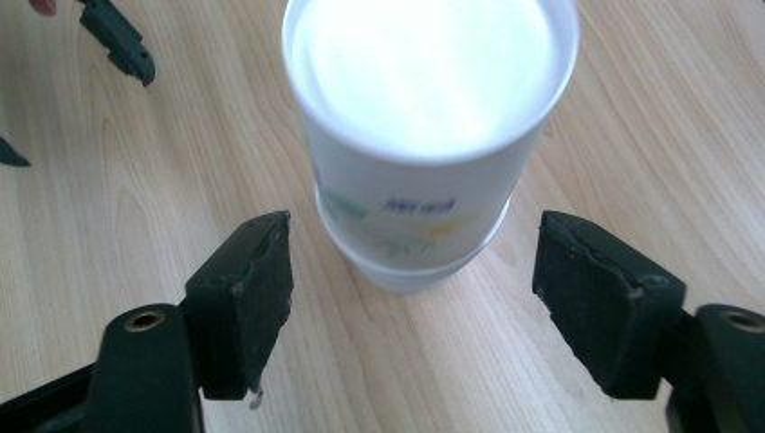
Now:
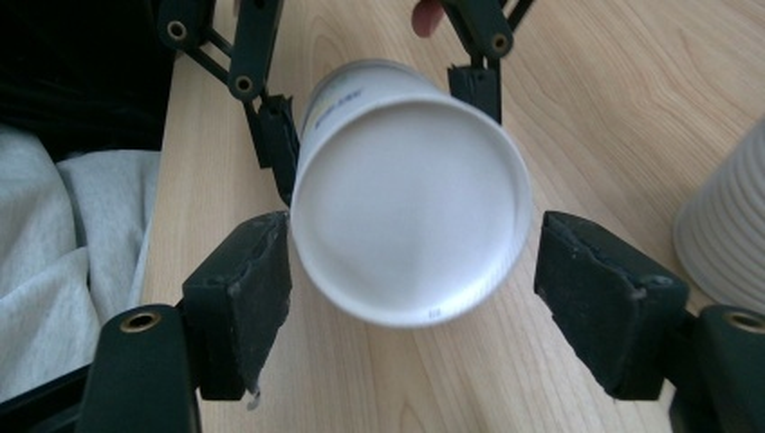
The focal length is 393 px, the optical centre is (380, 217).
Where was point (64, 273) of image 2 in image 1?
out of view
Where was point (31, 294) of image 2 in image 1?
out of view
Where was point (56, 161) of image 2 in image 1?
out of view
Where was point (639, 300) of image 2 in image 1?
on the gripper
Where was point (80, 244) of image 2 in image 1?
out of view
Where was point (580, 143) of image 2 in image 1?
[302, 150]
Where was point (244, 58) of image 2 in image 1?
moved
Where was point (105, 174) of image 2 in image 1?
out of view
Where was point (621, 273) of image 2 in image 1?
on the gripper
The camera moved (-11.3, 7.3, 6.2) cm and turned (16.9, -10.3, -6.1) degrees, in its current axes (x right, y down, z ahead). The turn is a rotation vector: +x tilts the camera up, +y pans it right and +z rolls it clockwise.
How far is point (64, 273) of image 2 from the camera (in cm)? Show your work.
Same point in image 1: out of view, so can't triangulate
Depth by eye ≈ 21.6 cm
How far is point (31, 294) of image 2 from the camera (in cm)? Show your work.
Same point in image 1: out of view, so can't triangulate
Depth by eye ≈ 19.9 cm
